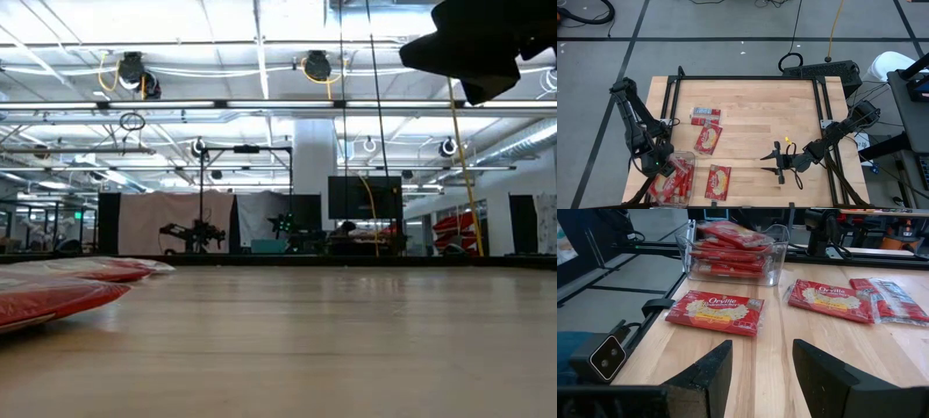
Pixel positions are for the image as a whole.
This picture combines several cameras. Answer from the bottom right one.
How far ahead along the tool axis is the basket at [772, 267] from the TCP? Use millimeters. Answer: 334mm
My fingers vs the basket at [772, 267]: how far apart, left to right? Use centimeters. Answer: 5.3cm right
